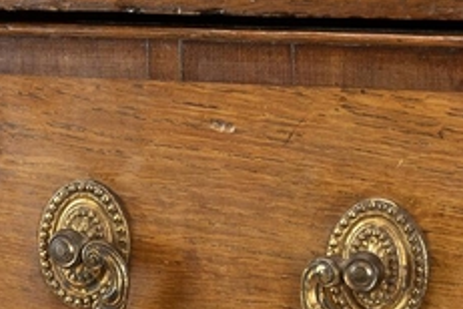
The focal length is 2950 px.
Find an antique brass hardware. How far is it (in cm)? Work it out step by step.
Position in the image: (327, 297)
Opposite edges: (47, 281), (419, 305)
Size in pixels = sqrt((419 - 47)^2 + (305 - 281)^2) = 373 px
Physical size ≈ 9.4 cm
Distance from the camera = focal length * physical size / size in pixels = 2950 * 9.4 / 373 = 74.3 cm
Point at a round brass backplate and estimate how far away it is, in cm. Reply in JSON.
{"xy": [391, 265], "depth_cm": 73.8}
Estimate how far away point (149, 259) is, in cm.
76.8
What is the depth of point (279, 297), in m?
0.76
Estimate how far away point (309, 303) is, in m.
0.74
